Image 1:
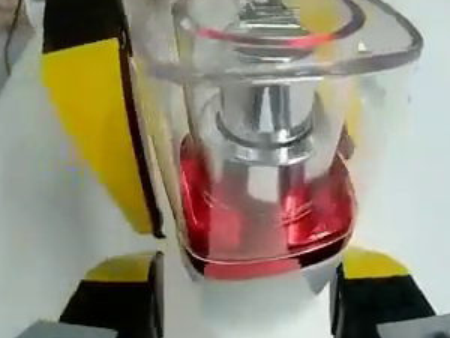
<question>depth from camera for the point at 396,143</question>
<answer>It's about 24.8 centimeters away.</answer>
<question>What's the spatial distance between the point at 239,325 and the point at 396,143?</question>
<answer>The distance is about 19.6 centimeters.</answer>
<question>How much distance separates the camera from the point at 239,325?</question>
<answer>The camera is 16.3 centimeters from the point at 239,325.</answer>
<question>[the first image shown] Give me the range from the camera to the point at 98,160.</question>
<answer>That's 8.8 centimeters.</answer>
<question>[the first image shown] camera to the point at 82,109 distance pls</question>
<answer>The camera is 8.0 centimeters from the point at 82,109.</answer>
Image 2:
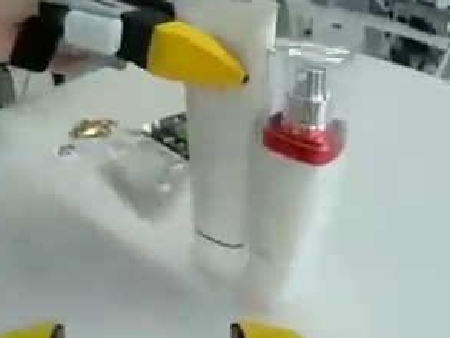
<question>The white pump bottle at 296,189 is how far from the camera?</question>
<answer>It's roughly 15.8 centimeters from the lens.</answer>
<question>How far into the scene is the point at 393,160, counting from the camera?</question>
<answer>Looks like 39.7 centimeters.</answer>
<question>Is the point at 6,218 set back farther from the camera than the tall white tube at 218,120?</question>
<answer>yes</answer>
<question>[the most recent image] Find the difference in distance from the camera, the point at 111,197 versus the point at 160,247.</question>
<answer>It's 5.5 centimeters farther away.</answer>
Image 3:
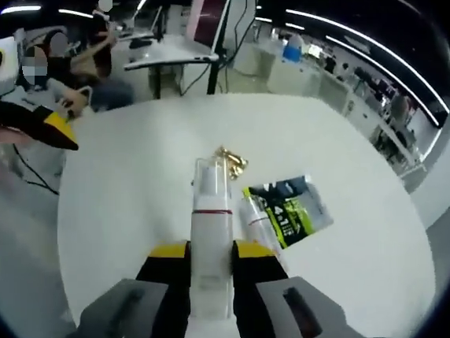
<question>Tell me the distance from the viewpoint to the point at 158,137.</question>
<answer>Close to 32.7 centimeters.</answer>
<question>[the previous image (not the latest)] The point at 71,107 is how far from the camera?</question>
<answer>Roughly 54.3 centimeters.</answer>
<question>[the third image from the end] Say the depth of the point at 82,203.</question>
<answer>22.2 centimeters.</answer>
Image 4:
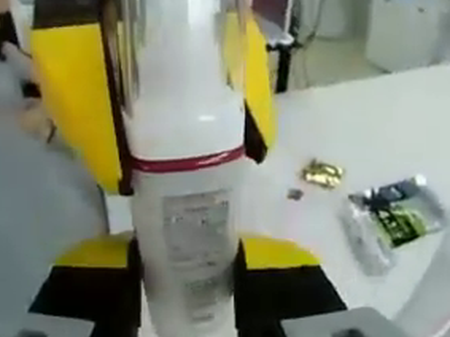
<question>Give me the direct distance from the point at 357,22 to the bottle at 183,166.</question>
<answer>Best guess: 387.2 centimeters.</answer>
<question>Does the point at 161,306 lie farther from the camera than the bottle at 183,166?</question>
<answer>yes</answer>
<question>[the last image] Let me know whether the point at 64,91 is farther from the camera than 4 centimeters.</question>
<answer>yes</answer>
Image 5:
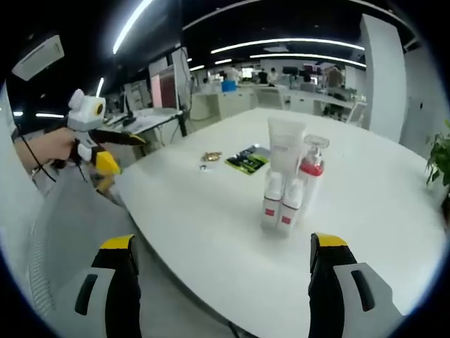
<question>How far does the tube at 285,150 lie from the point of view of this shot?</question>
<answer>Maybe 22.4 centimeters.</answer>
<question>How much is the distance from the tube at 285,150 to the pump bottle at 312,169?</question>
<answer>I get 5.3 centimeters.</answer>
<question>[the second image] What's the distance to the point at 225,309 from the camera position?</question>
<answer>It's 21.3 centimeters away.</answer>
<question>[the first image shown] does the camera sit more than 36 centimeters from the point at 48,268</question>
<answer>no</answer>
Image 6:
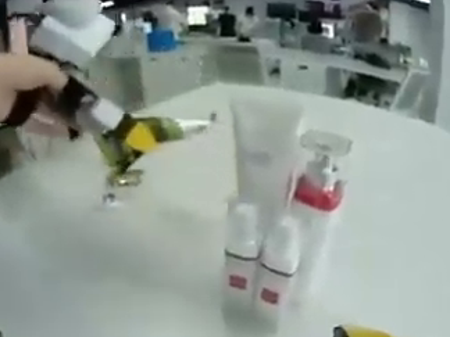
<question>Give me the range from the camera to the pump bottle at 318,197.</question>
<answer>Somewhere near 22.1 centimeters.</answer>
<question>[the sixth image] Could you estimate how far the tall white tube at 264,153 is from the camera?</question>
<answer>About 24.2 centimeters.</answer>
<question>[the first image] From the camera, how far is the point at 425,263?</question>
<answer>Approximately 17.4 centimeters.</answer>
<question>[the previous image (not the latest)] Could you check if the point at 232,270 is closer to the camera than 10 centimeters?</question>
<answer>no</answer>
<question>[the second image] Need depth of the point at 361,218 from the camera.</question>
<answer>I'd say 30.0 centimeters.</answer>
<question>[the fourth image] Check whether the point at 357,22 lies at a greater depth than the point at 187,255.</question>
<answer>yes</answer>
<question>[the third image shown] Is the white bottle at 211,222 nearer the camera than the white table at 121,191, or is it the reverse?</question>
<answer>the white bottle</answer>
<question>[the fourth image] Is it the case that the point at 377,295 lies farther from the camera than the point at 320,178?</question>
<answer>no</answer>
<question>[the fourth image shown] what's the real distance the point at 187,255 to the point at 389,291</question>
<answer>The distance is about 35.8 centimeters.</answer>
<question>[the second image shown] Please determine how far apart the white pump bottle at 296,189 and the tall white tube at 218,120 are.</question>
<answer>Roughly 5.8 centimeters in a straight line.</answer>
